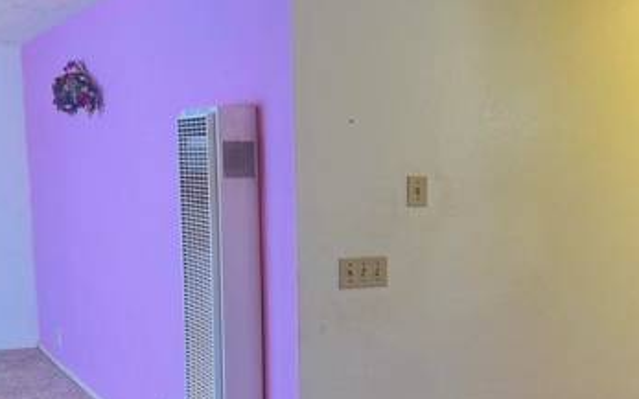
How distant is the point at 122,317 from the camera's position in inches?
200

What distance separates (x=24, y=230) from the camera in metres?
7.26

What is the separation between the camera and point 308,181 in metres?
3.06

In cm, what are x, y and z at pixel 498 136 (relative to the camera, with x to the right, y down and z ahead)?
(63, -22, 329)

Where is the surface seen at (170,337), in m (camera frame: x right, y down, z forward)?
(-0.67, 0.63, 4.31)

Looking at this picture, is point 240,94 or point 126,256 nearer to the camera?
point 240,94

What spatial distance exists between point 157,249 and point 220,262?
128 centimetres

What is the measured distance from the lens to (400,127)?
10.4ft

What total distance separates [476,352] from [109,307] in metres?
2.65

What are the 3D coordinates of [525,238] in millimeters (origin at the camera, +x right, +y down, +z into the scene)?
(748, 139, 3342)

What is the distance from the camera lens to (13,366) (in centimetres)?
661

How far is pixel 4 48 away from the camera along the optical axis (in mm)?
7178

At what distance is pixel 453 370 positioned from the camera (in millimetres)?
3258

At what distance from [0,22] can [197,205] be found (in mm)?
3122

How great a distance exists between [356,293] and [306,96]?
0.66 m

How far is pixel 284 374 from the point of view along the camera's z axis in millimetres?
3173

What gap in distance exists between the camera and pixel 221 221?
10.7 ft

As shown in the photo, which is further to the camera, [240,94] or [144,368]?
[144,368]

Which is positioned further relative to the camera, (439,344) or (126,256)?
(126,256)

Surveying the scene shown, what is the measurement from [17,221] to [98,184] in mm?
2097

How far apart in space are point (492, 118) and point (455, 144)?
6.8 inches
